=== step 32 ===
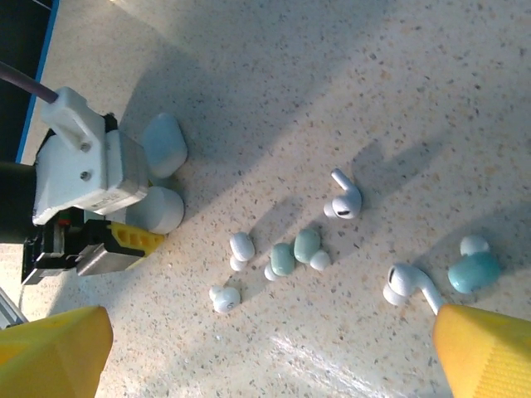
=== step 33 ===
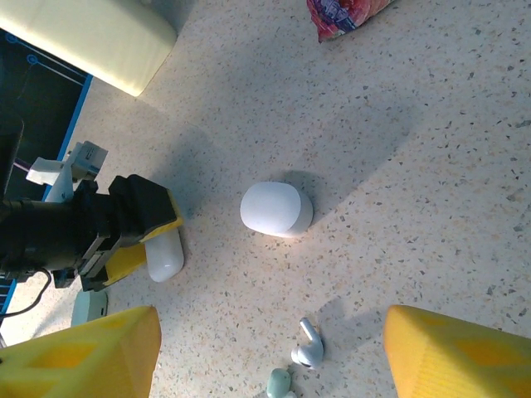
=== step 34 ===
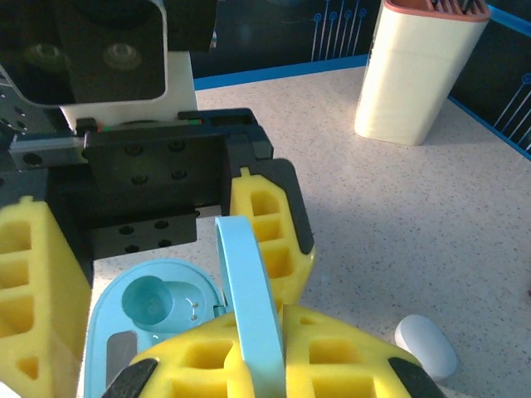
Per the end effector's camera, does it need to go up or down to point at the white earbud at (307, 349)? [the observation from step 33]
To aim directly at the white earbud at (307, 349), the end effector must shift, in its own camera frame, down.
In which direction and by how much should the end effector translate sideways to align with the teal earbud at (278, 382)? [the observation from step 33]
The left/right gap between the gripper fingers and the teal earbud at (278, 382) measures 6 mm to the right.
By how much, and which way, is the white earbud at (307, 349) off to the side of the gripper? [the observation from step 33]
Measured left/right from the fingertips, the white earbud at (307, 349) sits 25 mm to the right.
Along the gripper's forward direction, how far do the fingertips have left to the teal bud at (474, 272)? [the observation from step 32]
The axial distance from the jaws to the teal bud at (474, 272) is 49 mm.
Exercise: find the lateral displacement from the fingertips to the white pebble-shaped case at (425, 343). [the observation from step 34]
For the fingers to line up with the white pebble-shaped case at (425, 343), the hand should shift 147 mm to the right.
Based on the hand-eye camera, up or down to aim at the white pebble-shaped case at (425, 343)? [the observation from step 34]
In the gripper's camera frame, the direction toward the white pebble-shaped case at (425, 343) is down.
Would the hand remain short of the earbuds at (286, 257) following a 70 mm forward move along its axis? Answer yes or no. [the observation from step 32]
Yes
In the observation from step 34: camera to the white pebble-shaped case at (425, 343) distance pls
Looking through the camera, the white pebble-shaped case at (425, 343) is about 304 mm away.
